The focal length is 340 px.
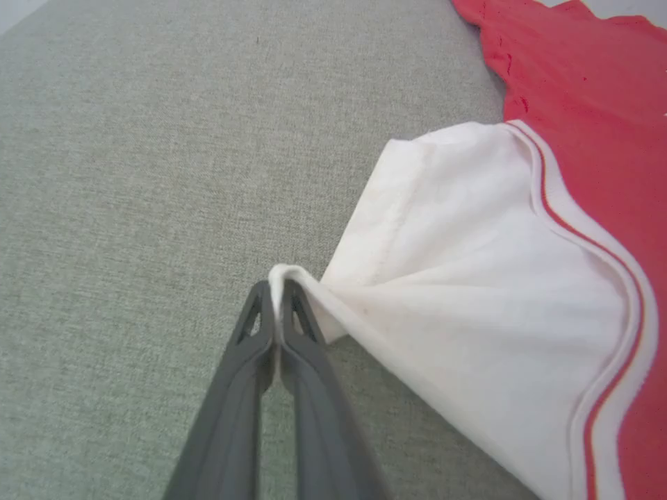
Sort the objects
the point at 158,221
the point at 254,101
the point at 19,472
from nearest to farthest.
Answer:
the point at 19,472
the point at 158,221
the point at 254,101

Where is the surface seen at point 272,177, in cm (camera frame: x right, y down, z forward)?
(-2.8, -3.3, 15.2)

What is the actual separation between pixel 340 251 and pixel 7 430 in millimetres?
122

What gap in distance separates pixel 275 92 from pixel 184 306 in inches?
4.95

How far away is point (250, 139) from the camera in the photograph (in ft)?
0.529

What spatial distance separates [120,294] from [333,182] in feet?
0.320

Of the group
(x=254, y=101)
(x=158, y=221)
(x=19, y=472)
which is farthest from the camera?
(x=254, y=101)

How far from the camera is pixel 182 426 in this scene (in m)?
0.099

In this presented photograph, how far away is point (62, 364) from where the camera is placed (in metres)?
0.101

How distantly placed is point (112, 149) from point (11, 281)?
72mm

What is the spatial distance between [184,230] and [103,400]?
6.6cm

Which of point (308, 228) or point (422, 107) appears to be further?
point (422, 107)

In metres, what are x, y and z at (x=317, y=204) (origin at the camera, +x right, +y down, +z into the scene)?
(-0.007, -0.019, 0.147)

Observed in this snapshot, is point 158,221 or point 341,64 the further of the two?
point 341,64

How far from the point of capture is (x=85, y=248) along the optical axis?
0.401 ft

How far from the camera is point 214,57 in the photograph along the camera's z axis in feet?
0.628

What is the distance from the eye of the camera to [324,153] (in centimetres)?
16.3

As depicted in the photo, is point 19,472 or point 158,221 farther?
point 158,221

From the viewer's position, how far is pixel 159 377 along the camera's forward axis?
105 mm

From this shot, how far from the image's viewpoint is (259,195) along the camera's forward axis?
0.146m

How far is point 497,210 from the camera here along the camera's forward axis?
0.467 ft

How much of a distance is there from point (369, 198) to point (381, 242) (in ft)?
0.078

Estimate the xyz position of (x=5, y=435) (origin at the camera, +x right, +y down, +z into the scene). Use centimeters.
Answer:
(-9.8, 5.6, 8.9)
